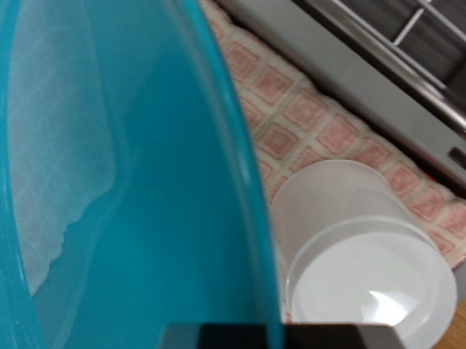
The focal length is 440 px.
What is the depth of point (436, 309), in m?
0.182
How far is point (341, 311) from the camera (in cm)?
18.7
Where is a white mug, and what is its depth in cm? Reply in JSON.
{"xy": [367, 252], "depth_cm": 17.8}
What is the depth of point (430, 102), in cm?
21.3
